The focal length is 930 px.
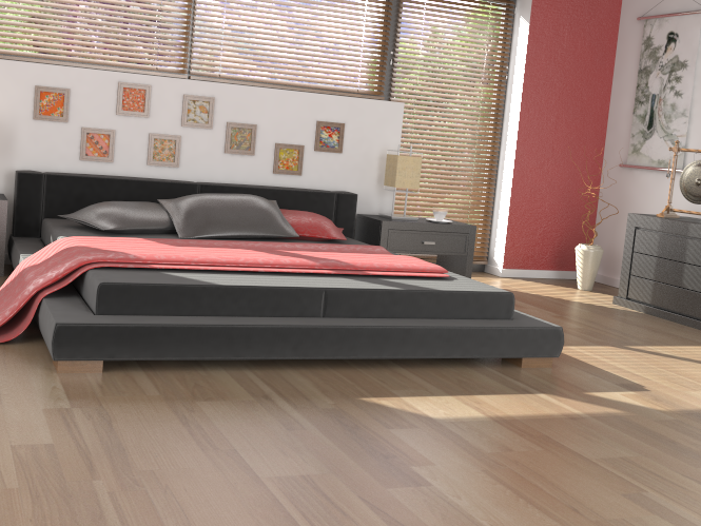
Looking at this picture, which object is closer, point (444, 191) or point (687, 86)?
point (687, 86)

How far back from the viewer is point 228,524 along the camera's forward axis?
7.28 feet

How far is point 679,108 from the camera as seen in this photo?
21.4 feet

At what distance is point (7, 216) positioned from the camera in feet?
17.9

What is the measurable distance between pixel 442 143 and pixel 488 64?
717mm

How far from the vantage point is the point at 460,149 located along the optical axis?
6949mm

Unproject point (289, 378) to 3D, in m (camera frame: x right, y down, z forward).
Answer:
(-0.23, 0.44, 3.57)

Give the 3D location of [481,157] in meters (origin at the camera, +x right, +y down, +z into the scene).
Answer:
(0.98, -0.79, 7.01)

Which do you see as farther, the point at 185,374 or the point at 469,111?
the point at 469,111

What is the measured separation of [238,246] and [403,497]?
7.83ft

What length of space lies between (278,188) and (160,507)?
3.82 metres

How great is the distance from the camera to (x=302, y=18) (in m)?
6.27

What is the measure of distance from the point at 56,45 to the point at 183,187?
119cm

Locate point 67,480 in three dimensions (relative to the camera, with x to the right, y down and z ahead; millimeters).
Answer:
(-720, 553, 2378)

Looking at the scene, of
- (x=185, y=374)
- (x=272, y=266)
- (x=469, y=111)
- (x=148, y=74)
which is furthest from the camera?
(x=469, y=111)

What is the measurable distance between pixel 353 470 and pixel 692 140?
4.64m

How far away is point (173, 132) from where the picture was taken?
19.0 ft

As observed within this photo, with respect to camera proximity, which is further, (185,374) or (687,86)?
(687,86)

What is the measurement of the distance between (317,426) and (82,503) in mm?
948

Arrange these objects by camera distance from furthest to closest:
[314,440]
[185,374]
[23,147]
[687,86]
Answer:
[687,86] → [23,147] → [185,374] → [314,440]

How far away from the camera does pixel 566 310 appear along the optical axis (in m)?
5.80

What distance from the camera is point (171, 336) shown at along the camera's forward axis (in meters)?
3.45

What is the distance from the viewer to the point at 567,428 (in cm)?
329
